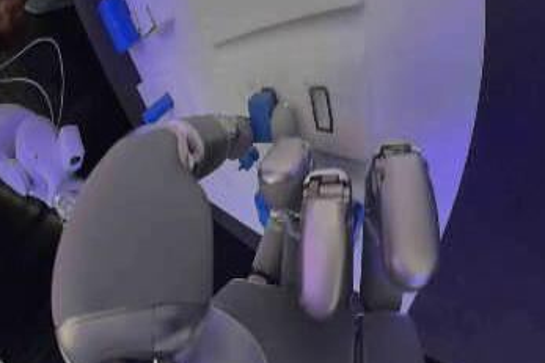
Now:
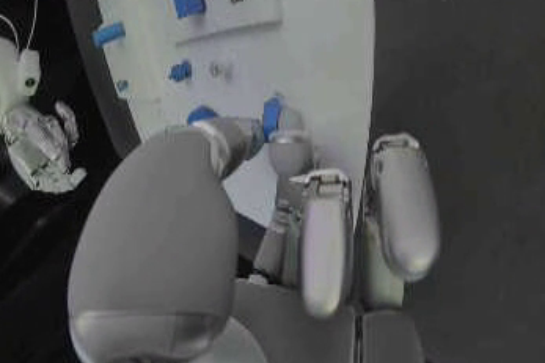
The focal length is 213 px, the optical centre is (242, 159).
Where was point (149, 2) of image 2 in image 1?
[204, 86]
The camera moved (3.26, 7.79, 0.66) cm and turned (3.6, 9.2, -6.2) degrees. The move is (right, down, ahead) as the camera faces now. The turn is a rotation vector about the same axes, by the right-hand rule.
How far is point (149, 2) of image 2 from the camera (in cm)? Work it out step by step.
In image 1: (204, 86)
Lens distortion: too large to triangulate
Depth ≈ 17.7 cm
